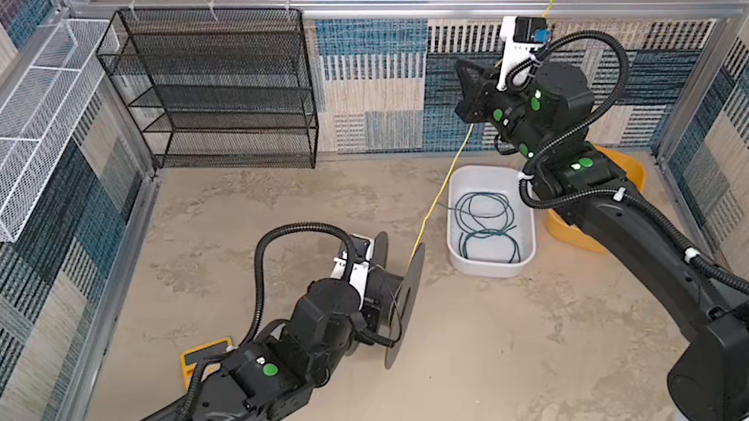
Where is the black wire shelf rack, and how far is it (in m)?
(205, 88), 1.123 m
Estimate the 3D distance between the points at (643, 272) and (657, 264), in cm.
2.5
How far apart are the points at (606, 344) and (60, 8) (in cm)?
112.0
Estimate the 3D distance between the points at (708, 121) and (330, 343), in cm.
96.2
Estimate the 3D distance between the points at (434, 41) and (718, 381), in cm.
78.9
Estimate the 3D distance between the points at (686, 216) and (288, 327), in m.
0.981
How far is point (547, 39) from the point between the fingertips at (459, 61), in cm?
15.3
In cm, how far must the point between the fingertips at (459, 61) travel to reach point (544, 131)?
20.5
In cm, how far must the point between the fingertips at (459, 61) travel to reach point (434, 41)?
31.8
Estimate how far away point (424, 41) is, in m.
1.066
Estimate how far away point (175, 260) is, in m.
1.062
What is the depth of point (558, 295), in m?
1.000
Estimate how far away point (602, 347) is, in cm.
94.4
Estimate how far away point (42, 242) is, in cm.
88.2
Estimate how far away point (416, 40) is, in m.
1.066
